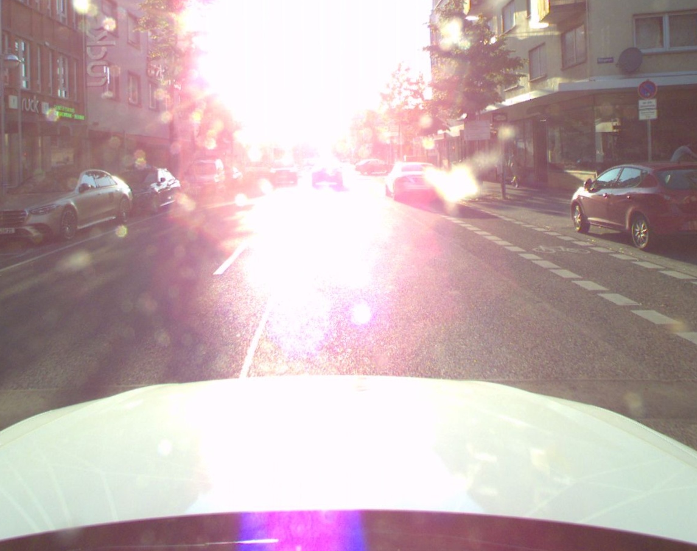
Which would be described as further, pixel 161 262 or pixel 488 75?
pixel 488 75

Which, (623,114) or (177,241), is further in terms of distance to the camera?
(623,114)

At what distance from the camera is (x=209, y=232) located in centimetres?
1229

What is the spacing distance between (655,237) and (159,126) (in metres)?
29.7

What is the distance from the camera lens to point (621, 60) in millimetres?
20938

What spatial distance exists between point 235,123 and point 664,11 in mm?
27022

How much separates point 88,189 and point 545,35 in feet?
68.7

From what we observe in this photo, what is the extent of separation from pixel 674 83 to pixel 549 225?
9.79 metres

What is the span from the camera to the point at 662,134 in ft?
83.3

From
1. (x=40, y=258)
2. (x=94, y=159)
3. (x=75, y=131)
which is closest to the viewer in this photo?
(x=40, y=258)

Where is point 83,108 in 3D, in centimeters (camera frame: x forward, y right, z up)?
(2259, -1086, 666)

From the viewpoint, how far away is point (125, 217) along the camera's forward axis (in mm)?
15039

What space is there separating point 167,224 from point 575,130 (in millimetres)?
21602

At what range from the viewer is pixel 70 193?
40.4 feet

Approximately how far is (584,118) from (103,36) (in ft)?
63.9

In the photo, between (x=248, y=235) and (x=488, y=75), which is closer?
(x=248, y=235)

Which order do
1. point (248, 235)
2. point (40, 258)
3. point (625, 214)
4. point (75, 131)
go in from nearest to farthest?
point (40, 258) → point (625, 214) → point (248, 235) → point (75, 131)

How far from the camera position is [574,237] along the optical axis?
38.2ft

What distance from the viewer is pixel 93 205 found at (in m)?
13.3

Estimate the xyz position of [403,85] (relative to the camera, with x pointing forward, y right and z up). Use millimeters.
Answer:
(42255, 4062, 13875)

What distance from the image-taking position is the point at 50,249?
1090cm

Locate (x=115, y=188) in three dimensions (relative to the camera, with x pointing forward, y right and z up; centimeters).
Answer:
(1481, -607, 222)

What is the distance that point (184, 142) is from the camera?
3639 cm
